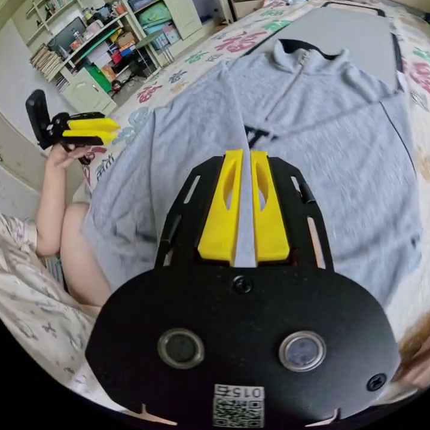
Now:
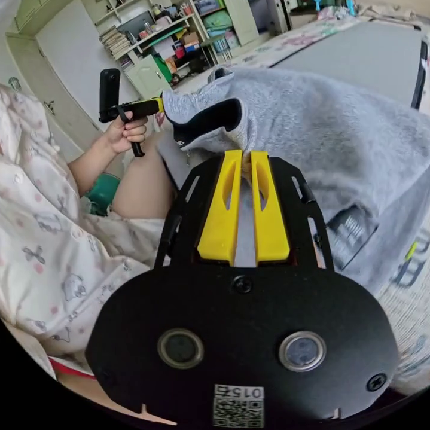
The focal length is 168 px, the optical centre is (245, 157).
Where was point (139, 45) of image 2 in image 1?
[70, 59]
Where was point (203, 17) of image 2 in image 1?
[138, 13]
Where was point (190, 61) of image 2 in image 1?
[129, 64]
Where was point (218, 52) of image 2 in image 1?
[158, 50]
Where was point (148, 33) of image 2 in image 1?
[80, 42]
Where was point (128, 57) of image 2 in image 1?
[62, 76]
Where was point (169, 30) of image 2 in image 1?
[101, 35]
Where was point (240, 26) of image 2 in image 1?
[180, 18]
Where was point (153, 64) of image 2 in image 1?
[88, 77]
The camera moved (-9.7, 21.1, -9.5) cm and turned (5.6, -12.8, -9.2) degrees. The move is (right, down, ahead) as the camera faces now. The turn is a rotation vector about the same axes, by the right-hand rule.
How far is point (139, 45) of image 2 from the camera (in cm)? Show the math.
Match in image 1: (70, 59)
Lens distortion: too large to triangulate
Depth ≈ 171.1 cm
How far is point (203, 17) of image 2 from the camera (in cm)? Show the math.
Match in image 1: (138, 13)
Lens distortion: too large to triangulate
Depth ≈ 193.5 cm
